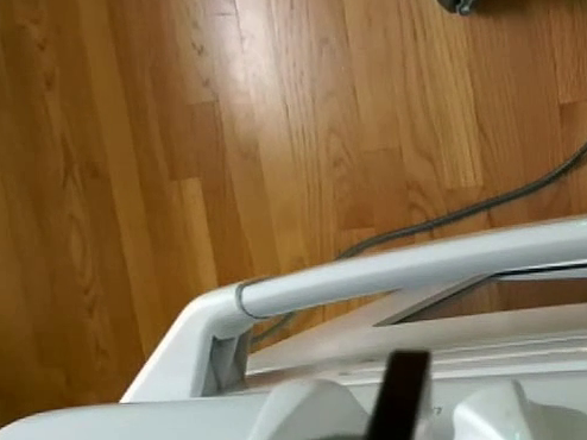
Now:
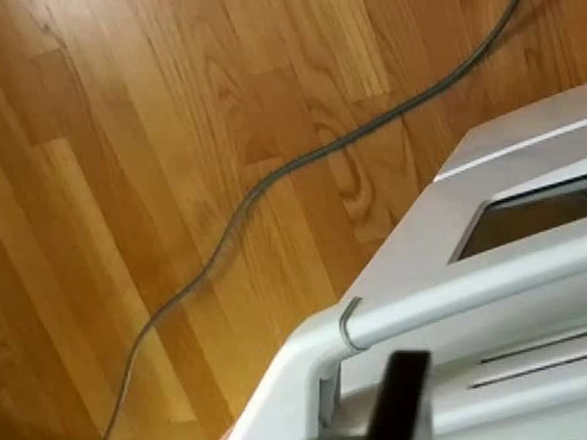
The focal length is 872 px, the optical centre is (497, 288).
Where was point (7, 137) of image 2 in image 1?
[153, 169]
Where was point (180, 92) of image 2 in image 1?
[301, 155]
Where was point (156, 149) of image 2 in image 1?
[270, 201]
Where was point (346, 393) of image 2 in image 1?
[252, 369]
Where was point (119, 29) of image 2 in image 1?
[264, 93]
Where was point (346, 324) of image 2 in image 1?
[242, 290]
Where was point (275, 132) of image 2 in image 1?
[373, 205]
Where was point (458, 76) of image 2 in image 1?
[545, 182]
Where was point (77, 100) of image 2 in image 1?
[216, 148]
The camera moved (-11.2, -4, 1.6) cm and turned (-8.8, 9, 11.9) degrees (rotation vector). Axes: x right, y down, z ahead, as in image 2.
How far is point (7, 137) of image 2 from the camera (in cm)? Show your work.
Same point in image 1: (153, 169)
Lens distortion: small
Without the rotation = (153, 169) rotated by (8.8, -9, -11.9) degrees = (-64, 112)
Shift in x = -64 - 7 = -71 px
Pixels from centre = -64 - 497 = -561 px
Depth = (focal length * move right - pixels from centre * move ahead) / shift = (872 * (-11.2) - (-561) * 1.6) / (-71) = (-9766.4 - (-897.6)) / (-71) = -8868.8 / (-71) = 124.9 cm
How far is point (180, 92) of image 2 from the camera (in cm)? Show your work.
Same point in image 1: (301, 155)
Lens distortion: small
Without the rotation = (301, 155) rotated by (8.8, -9, -11.9) degrees = (101, 66)
Shift in x = 101 - 180 = -79 px
Pixels from centre = 101 - 497 = -396 px
Depth = (focal length * move right - pixels from centre * move ahead) / shift = (872 * (-11.2) - (-396) * 1.6) / (-79) = (-9766.4 - (-633.6)) / (-79) = -9132.8 / (-79) = 115.6 cm
